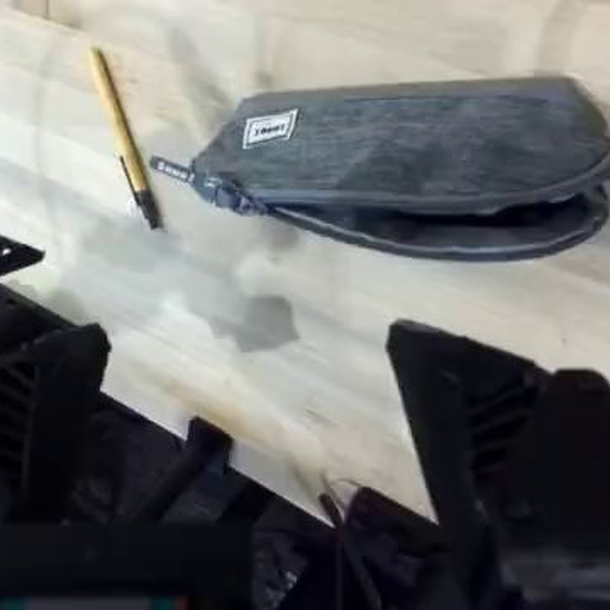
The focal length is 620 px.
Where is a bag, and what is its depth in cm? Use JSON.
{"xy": [432, 170], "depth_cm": 30.4}
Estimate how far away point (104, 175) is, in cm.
52.5
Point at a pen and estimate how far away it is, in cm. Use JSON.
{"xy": [102, 75], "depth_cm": 47.4}
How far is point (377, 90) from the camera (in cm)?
35.7
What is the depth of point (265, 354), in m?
0.516
